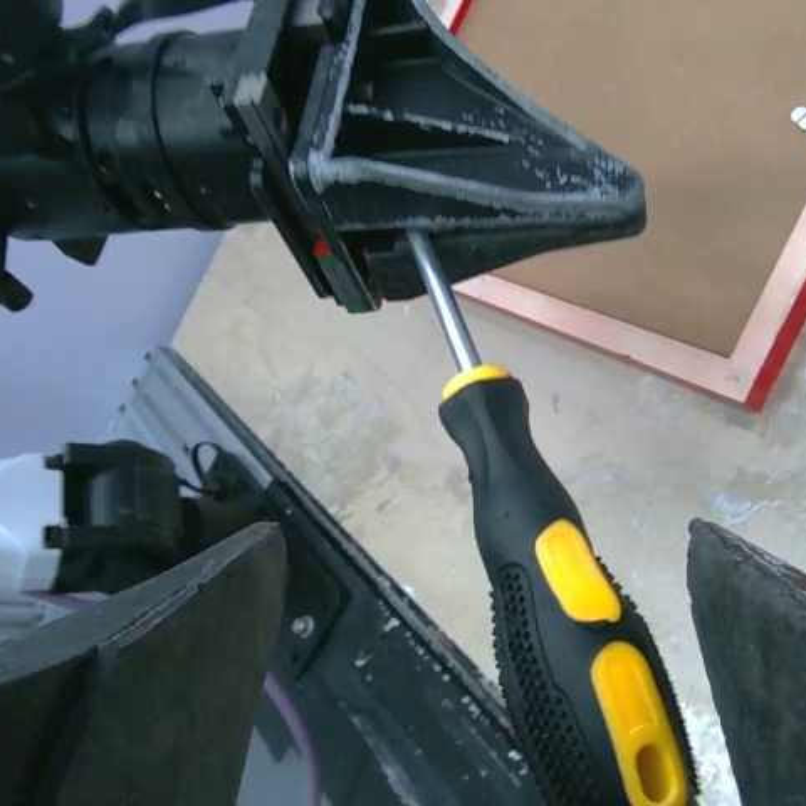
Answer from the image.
Could you estimate how far the screwdriver is from the fingertips of the gripper? Answer: 0.04 m
